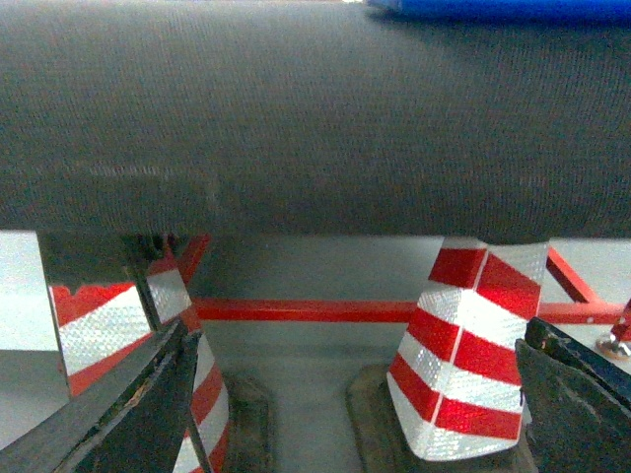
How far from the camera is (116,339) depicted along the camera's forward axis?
1.541ft

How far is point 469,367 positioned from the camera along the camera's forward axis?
1.983 ft

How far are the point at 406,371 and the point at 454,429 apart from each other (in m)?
0.129

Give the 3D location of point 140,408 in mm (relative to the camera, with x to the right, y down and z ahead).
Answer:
(-34, 30, 74)

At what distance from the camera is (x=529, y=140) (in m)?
0.132

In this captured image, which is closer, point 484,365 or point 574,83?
point 574,83

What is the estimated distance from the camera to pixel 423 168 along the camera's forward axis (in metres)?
0.134

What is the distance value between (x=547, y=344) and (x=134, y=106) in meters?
0.139

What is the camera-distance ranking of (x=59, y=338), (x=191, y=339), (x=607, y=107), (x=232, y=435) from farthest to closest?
1. (x=232, y=435)
2. (x=59, y=338)
3. (x=607, y=107)
4. (x=191, y=339)

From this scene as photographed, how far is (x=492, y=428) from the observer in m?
0.637

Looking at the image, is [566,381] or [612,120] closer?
[566,381]

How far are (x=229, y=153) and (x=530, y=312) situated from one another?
22.70 inches

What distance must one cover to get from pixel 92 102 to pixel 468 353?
59.6 centimetres

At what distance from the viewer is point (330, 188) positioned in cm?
13.7

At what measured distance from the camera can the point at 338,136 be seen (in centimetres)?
13.2

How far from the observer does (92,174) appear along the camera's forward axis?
0.134 metres

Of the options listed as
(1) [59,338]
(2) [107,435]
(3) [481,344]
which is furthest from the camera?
(3) [481,344]

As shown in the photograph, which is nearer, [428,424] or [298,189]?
[298,189]

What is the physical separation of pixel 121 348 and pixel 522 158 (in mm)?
484

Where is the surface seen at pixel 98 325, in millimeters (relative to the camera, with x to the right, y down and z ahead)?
(-265, 94, 463)

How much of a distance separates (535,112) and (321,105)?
71mm

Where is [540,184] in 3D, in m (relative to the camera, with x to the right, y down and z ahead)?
(0.074, -0.021, 0.136)

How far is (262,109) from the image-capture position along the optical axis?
0.132 metres
